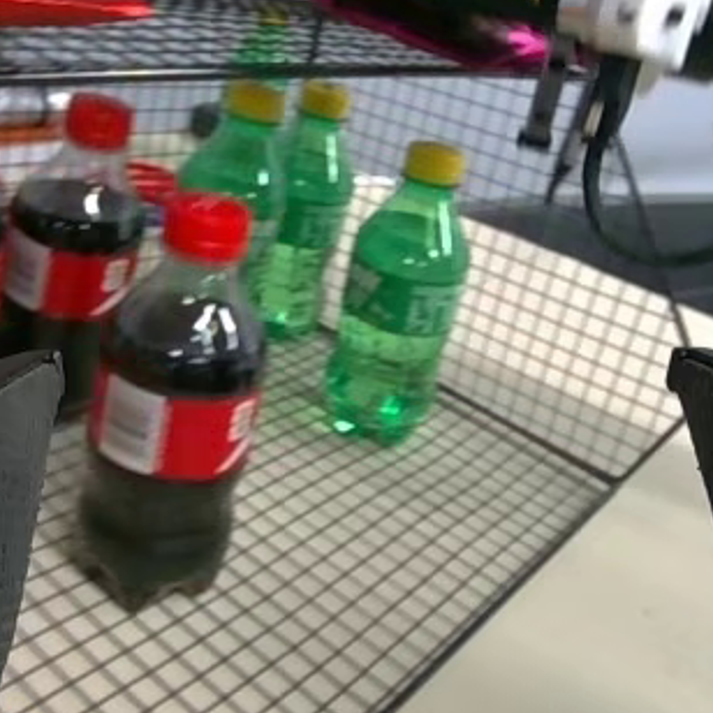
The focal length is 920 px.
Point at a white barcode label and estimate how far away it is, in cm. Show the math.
Pixel: (133, 422)
Edge pixels: (102, 420), (162, 428)
Size in the image = √((162 - 102)² + (428 - 420)²) = 61 px
Actual size ≈ 2.1 cm
Distance from the camera = focal length · actual size / size in the image = 920 · 2.1 / 61 = 31.7 cm
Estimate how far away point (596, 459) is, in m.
0.51
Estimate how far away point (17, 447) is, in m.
0.09
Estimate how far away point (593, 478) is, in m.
0.49
